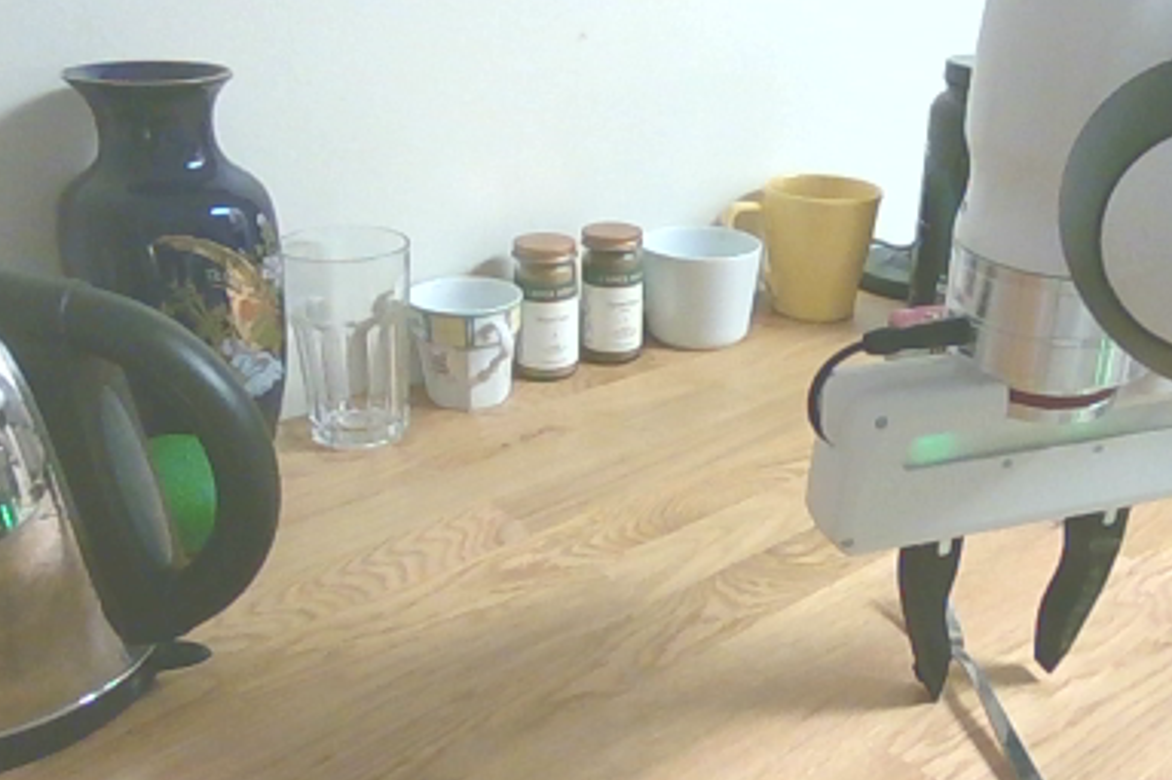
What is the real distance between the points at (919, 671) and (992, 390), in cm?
15.9
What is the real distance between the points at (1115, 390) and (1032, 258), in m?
0.09
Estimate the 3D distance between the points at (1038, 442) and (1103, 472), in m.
0.04
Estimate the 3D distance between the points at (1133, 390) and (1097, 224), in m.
0.18
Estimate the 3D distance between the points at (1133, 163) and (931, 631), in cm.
27.6
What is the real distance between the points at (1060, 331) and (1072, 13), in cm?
11.6
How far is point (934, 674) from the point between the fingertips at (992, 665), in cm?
4.1
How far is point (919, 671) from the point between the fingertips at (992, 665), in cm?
4.1
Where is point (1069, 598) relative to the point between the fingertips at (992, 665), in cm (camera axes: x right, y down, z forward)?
3.4, -3.5, -1.4
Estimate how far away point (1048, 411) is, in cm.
48.5
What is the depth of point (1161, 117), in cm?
32.4
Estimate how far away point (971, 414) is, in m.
0.49
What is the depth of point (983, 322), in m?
0.47
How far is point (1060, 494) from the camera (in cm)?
52.2
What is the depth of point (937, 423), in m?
0.49
